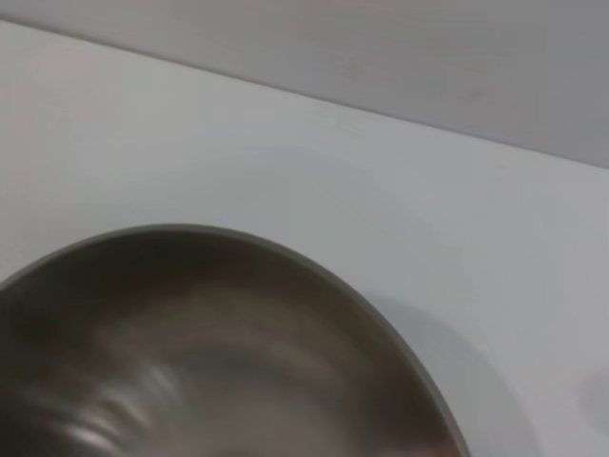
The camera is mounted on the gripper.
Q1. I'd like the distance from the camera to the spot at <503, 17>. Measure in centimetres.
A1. 35.2 cm

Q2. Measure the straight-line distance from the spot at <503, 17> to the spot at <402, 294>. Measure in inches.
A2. 7.0 in

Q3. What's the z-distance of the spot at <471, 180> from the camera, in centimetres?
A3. 40.0 cm

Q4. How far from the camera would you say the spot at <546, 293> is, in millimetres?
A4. 354 mm

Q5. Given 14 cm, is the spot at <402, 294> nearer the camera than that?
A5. no

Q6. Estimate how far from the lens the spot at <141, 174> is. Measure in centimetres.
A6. 42.0 cm

